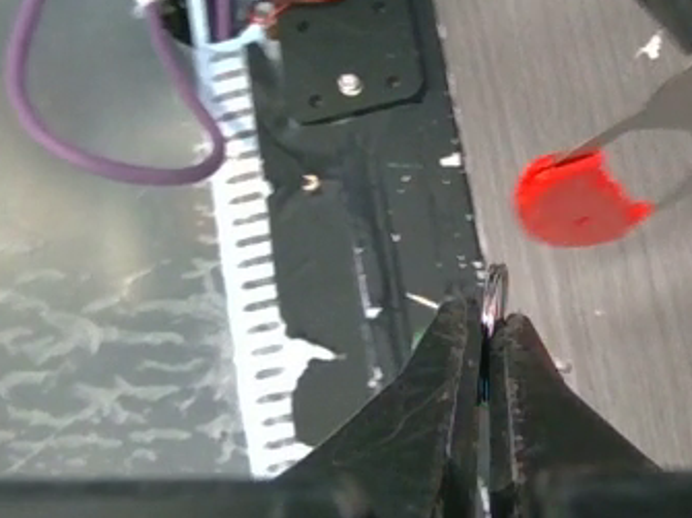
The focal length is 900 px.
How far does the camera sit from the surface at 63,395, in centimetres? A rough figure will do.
Roughly 48cm.
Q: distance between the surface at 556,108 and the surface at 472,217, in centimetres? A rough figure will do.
That's roughly 7cm.
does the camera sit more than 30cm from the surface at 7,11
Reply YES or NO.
YES.
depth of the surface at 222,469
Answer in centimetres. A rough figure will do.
45cm from the camera.
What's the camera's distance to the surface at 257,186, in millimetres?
460mm or so.
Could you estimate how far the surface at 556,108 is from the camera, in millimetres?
It's about 416mm away.
